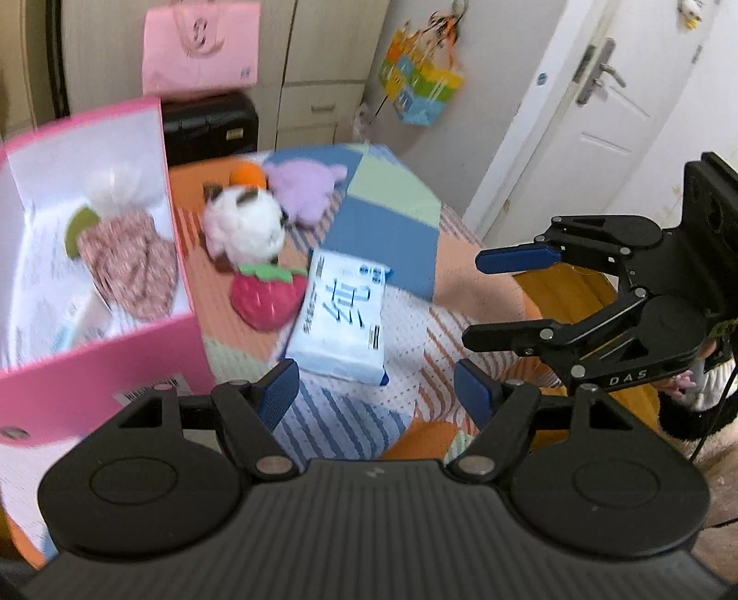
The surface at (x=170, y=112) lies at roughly 70 centimeters from the camera.
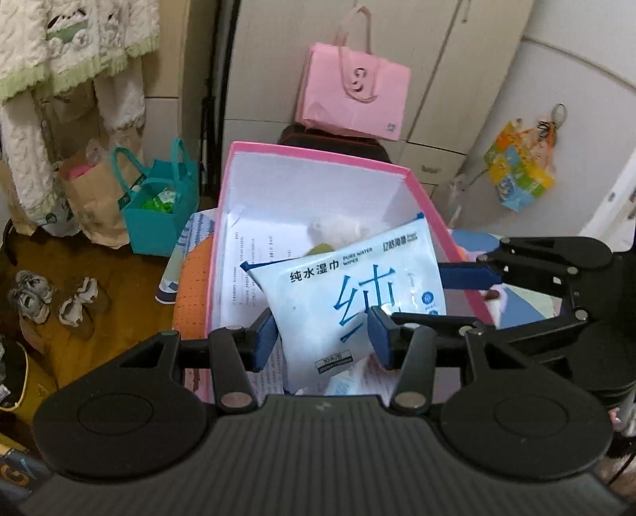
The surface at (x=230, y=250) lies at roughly 32 centimeters from the camera.
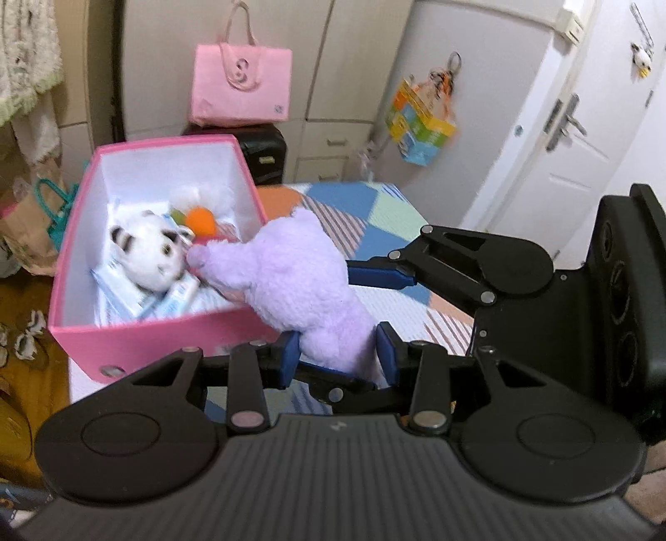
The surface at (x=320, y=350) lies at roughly 14 centimeters from the camera.
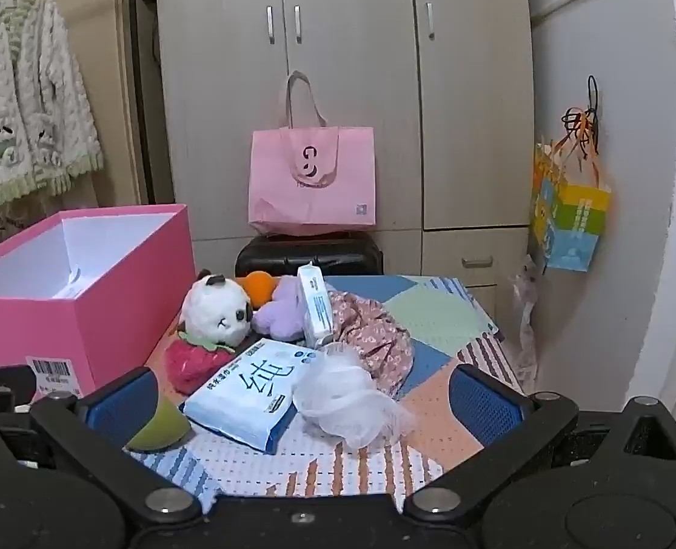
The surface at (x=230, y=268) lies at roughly 131 centimeters from the camera.
